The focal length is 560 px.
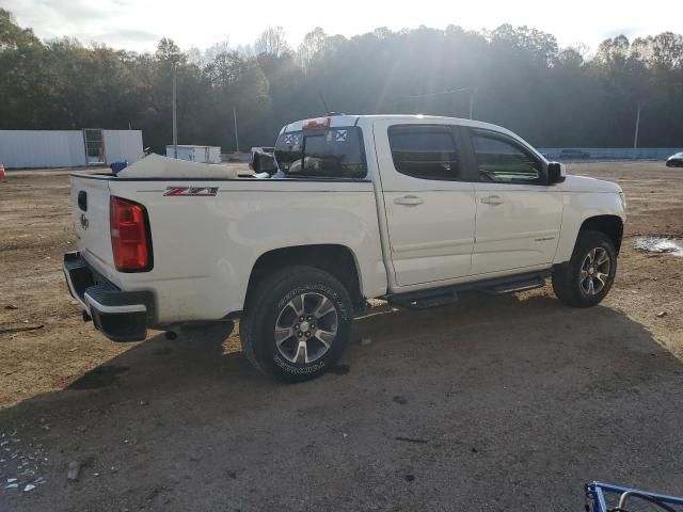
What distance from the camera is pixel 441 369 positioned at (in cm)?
449

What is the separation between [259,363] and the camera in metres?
4.02

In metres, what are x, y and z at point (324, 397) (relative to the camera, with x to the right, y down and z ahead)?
(-0.12, 1.01, 4.01)

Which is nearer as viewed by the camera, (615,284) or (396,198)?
(396,198)

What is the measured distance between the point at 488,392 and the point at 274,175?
292cm

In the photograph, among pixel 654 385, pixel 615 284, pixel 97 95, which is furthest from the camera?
pixel 97 95

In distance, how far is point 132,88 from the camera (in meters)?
63.0

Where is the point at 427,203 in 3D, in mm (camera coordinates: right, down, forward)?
(705, -433, 4613)

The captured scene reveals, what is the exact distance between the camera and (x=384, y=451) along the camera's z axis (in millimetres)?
3309

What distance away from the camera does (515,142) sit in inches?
210

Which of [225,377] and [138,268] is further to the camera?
[225,377]

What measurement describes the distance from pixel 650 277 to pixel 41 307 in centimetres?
734

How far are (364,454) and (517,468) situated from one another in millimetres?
857

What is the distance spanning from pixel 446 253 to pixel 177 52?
7363 centimetres

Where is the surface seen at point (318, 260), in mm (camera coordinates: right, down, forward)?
(-179, 38, 4391)

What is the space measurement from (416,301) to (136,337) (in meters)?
2.25

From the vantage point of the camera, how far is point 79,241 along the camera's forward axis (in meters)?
4.63

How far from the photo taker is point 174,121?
115 feet

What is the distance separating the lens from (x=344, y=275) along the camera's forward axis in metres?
4.56

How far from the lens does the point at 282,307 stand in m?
4.00

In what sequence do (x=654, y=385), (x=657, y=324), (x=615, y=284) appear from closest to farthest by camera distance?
(x=654, y=385) < (x=657, y=324) < (x=615, y=284)

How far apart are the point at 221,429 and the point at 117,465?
2.12ft

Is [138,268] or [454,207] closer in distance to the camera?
[138,268]
